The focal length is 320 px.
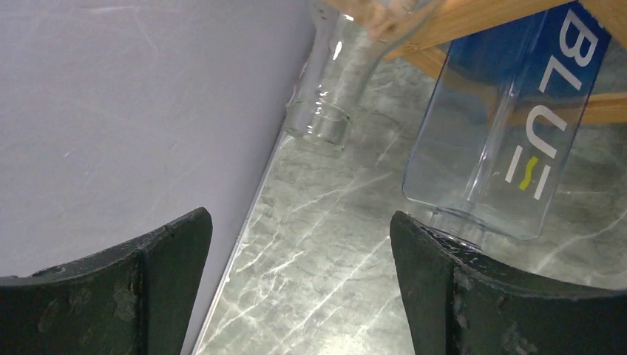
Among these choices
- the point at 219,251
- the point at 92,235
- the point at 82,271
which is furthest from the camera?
the point at 219,251

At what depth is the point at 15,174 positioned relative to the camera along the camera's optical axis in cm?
14.8

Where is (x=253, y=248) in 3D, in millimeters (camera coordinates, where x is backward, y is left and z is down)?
(-299, 56, 64)

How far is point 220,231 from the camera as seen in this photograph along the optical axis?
0.301 m

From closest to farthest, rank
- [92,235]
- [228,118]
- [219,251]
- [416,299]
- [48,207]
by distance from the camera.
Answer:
[416,299] < [48,207] < [92,235] < [228,118] < [219,251]

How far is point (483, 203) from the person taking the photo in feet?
0.501

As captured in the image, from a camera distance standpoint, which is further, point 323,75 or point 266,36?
point 266,36

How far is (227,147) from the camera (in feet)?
0.905

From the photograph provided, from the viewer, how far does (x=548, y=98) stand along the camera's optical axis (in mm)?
157

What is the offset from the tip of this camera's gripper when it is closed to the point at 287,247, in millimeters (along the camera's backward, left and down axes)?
(-139, 17, 44)

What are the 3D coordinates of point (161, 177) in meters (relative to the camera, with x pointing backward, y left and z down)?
(-0.225, 0.107, -0.001)

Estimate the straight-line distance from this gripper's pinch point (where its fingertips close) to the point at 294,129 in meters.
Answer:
0.040

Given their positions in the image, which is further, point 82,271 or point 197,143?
point 197,143

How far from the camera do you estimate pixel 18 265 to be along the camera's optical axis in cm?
16.2

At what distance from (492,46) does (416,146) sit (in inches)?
2.57

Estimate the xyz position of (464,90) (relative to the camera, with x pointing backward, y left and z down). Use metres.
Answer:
(-0.176, -0.084, -0.049)

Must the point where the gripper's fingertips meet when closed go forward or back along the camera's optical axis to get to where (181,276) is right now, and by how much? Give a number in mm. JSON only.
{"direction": "back", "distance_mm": 33}

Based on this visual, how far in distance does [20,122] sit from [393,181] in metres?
0.238

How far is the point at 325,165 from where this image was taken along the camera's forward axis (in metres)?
0.290

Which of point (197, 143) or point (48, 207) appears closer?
point (48, 207)

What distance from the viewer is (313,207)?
0.286 metres

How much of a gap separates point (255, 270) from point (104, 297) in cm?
22.7

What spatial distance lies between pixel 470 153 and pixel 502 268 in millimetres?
88

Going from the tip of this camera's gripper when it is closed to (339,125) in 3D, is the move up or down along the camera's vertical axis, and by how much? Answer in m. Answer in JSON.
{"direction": "up", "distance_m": 0.041}

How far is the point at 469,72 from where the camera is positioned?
0.580ft

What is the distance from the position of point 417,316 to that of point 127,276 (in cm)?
9.2

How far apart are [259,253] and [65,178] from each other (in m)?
0.167
